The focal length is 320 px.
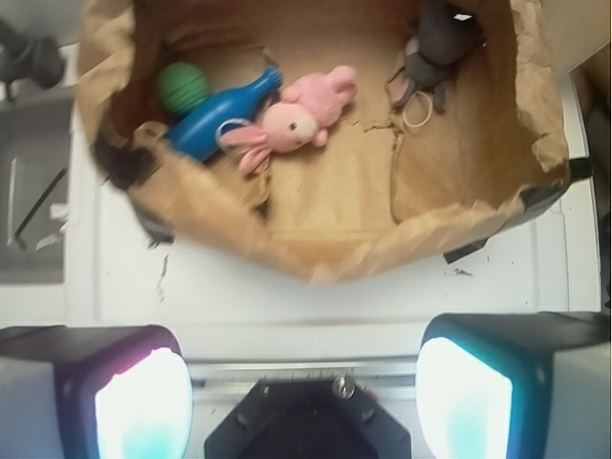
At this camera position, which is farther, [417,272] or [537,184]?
[417,272]

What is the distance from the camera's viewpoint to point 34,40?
28.8 cm

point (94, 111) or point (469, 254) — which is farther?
point (469, 254)

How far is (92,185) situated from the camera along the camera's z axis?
28.2cm

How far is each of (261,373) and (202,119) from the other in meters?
0.205

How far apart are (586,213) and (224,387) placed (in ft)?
1.137

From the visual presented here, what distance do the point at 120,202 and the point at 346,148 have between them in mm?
205

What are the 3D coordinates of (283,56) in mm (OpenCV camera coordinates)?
(-7, -155, 272)

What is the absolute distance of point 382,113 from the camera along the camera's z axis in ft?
0.890

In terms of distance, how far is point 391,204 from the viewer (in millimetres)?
260

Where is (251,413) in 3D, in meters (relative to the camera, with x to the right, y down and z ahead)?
(-0.030, 0.134, 0.230)

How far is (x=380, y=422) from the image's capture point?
0.731 feet

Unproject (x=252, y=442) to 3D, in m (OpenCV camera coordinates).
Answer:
(-0.028, 0.152, 0.222)

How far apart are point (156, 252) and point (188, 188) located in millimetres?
161

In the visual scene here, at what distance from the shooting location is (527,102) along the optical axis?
0.150 metres

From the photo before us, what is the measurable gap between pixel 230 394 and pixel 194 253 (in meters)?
0.119

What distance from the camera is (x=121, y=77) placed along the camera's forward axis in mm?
150

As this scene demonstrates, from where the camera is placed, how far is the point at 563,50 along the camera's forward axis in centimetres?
23.7

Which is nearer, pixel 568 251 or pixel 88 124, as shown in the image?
pixel 88 124

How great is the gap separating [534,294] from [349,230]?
0.163 m

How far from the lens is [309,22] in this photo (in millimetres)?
260
